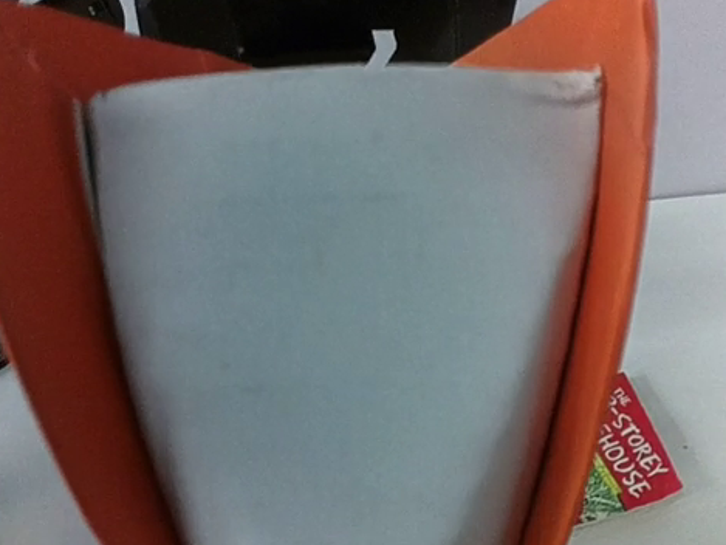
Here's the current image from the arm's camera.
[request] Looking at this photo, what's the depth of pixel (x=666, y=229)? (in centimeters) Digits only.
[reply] 57.2
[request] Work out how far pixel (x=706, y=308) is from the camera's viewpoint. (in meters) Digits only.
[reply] 0.478
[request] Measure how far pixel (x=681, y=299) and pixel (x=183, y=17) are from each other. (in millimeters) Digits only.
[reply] 549
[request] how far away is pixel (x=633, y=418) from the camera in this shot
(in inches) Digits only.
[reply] 15.8
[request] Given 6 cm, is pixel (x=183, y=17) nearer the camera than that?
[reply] Nope.
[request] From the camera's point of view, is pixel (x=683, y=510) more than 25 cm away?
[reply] Yep.
